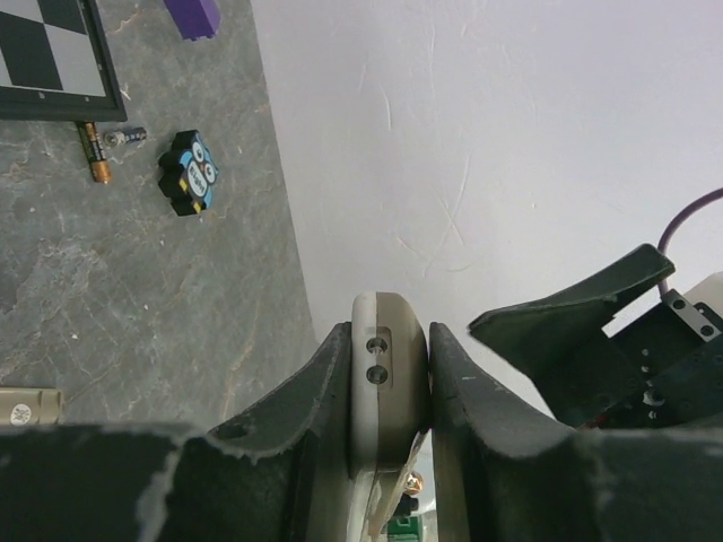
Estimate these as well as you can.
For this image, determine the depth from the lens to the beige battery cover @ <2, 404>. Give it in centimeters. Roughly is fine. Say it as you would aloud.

Twenty-five centimetres

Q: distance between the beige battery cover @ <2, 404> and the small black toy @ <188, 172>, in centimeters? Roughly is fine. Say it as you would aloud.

Twenty-three centimetres

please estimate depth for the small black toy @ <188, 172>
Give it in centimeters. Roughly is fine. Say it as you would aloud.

Forty-two centimetres

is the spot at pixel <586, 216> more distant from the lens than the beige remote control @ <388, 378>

Yes

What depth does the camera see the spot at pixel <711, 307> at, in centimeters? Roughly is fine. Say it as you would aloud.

Twenty-four centimetres

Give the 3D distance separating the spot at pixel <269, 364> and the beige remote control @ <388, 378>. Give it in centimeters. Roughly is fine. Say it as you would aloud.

Forty-nine centimetres

